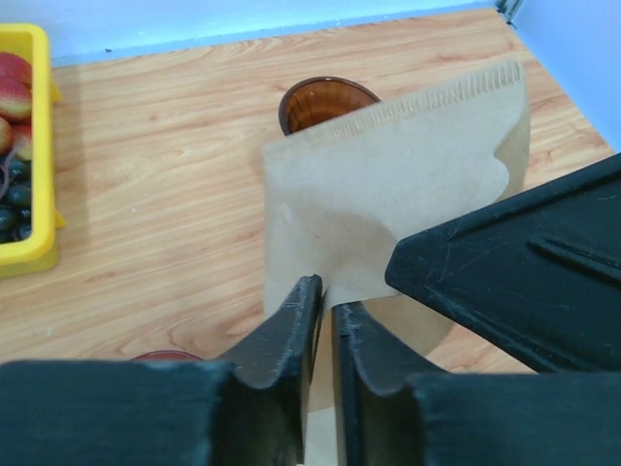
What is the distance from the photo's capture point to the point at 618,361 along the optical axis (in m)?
0.076

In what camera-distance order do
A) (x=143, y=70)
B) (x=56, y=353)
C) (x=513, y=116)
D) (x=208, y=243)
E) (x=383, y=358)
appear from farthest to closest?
(x=143, y=70) > (x=208, y=243) > (x=56, y=353) > (x=513, y=116) > (x=383, y=358)

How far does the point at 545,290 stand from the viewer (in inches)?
3.34

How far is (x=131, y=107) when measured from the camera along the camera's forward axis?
0.459 meters

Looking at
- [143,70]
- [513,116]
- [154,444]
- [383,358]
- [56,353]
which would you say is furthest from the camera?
[143,70]

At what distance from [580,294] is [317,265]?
8.1 cm

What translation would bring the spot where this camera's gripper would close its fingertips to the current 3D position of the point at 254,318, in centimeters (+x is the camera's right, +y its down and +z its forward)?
(-5.3, 5.7, 22.2)

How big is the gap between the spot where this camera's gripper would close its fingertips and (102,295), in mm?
281

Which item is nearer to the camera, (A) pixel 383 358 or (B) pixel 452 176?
(A) pixel 383 358

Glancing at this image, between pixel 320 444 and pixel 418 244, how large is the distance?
0.920 ft

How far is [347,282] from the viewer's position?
13.3 cm

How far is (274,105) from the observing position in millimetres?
492

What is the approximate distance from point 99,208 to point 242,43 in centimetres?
27.6

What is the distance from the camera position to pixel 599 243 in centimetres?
7.9

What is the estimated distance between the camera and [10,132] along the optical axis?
1.172 ft

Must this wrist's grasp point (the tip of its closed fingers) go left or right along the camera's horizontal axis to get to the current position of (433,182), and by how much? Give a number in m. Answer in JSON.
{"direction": "right", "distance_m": 0.034}

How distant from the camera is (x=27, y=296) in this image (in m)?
0.353

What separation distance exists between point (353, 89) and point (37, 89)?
284 mm

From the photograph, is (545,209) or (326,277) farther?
(326,277)

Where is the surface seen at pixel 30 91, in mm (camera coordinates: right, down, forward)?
(-250, -126, 382)

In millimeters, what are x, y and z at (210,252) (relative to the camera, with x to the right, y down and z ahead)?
(-93, 18, 394)

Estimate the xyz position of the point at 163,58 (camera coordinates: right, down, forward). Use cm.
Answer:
(-17.2, -20.5, 49.9)

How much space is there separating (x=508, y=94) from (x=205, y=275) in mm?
312

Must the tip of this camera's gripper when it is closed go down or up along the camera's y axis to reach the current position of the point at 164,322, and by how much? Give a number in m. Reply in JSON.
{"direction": "down", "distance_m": 0.057}

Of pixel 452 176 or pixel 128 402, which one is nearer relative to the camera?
pixel 128 402

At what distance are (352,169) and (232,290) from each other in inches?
10.44

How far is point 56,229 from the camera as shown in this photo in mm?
383
